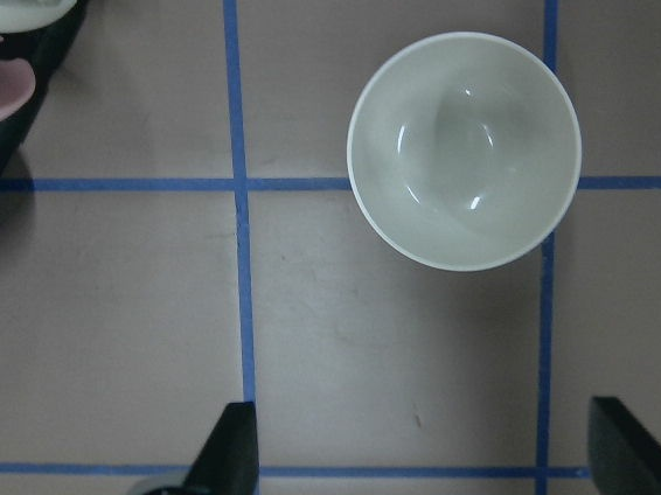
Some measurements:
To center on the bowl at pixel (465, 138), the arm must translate right.
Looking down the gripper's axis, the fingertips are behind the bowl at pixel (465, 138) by 10.5in.
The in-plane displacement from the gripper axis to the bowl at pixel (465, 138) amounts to 2.1in right and 3.5in up.
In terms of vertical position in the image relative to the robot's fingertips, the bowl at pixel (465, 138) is further up.
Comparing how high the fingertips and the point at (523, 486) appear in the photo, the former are higher.
